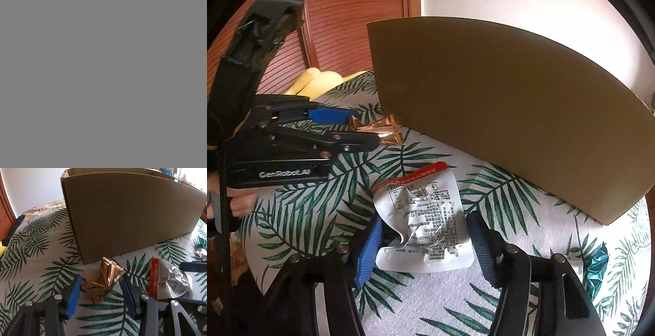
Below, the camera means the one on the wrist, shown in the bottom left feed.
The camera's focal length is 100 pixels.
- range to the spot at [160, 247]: 17.5cm
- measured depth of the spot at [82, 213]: 8.8cm
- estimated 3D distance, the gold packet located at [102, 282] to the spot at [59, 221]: 20.3cm
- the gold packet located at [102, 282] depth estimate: 11.4cm
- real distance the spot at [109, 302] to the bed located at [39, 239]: 18.8cm
